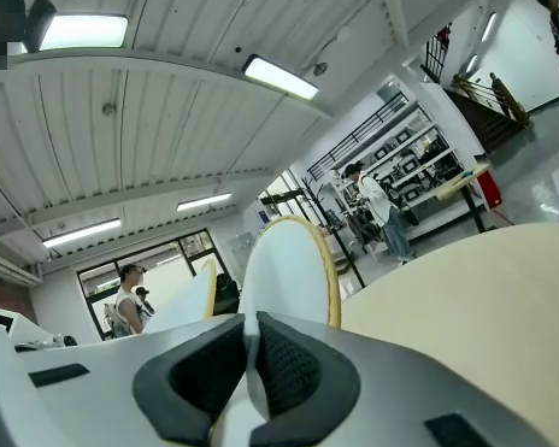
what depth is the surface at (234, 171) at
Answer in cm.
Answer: About 413.8 centimeters.
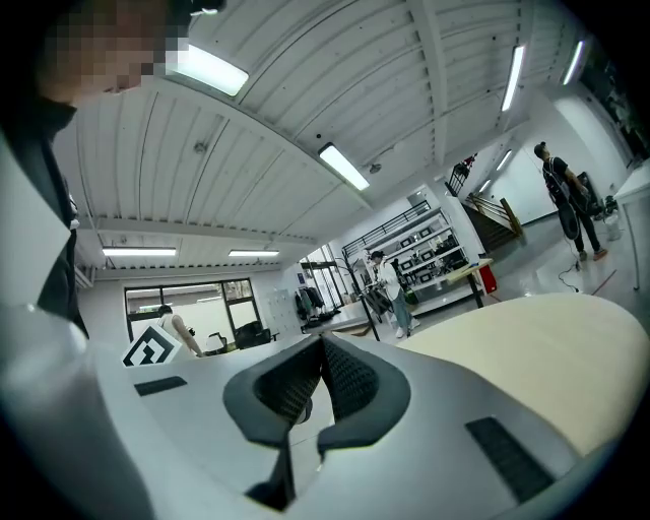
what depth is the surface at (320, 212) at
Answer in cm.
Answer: About 382.5 centimeters.
